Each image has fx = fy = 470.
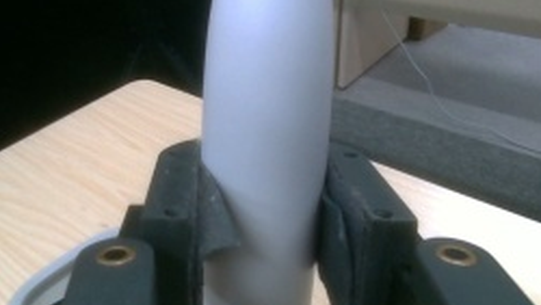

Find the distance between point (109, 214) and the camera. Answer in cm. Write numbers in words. Thirty-nine centimetres
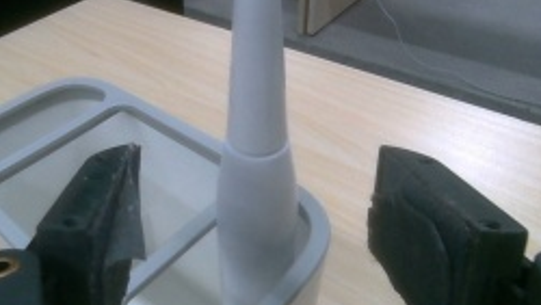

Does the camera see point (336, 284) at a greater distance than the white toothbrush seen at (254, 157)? Yes
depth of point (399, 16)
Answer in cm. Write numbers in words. One hundred eighty centimetres
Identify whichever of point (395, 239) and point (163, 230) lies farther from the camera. Point (163, 230)
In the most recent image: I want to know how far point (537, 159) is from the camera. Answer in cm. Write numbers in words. Thirty-four centimetres
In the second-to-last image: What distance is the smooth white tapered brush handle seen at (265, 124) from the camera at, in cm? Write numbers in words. Eight centimetres
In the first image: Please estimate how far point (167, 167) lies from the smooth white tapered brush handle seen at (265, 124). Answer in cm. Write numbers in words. Two centimetres
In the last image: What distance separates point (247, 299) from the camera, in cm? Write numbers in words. Fourteen centimetres
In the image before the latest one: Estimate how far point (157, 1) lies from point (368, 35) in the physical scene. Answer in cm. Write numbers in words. Eighty-one centimetres
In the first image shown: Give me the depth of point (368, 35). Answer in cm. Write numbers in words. One hundred seventy-one centimetres
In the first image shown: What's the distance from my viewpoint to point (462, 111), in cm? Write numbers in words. One hundred fifty-eight centimetres
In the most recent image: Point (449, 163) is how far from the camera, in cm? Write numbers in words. Thirty-four centimetres
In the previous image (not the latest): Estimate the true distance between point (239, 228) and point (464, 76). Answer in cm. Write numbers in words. One hundred eighty-two centimetres
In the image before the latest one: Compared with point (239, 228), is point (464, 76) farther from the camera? Yes
